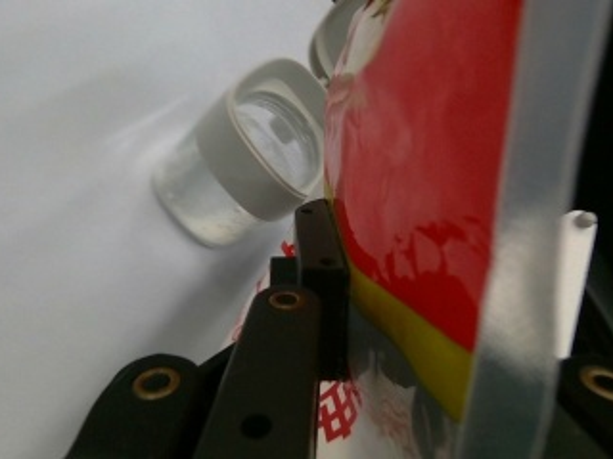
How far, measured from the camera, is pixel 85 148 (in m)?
0.25

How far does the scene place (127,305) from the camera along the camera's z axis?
236mm

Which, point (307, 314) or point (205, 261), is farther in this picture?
point (205, 261)

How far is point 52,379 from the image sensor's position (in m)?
0.20

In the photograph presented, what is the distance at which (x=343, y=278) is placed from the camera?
0.278 feet

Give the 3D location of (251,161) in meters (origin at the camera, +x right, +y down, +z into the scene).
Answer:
(-0.026, -0.032, 0.197)

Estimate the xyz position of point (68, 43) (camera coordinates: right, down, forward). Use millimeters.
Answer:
(-152, -119, 257)

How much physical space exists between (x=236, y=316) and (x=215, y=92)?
17.3cm

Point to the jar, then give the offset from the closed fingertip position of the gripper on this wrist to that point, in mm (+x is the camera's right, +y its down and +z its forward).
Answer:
(242, 155), offset (-36, -37, 86)

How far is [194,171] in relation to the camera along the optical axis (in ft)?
0.74

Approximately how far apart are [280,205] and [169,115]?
132 mm

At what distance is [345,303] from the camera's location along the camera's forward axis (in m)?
0.09

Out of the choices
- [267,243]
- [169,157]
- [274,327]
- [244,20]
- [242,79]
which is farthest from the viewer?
[244,20]

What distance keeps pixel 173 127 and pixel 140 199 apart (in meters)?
0.06

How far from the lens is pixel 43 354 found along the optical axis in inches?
7.99

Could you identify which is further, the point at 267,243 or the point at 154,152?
the point at 267,243

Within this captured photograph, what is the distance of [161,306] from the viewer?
24.9 cm

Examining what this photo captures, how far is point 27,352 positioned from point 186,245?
0.11m

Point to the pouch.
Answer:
(428, 192)
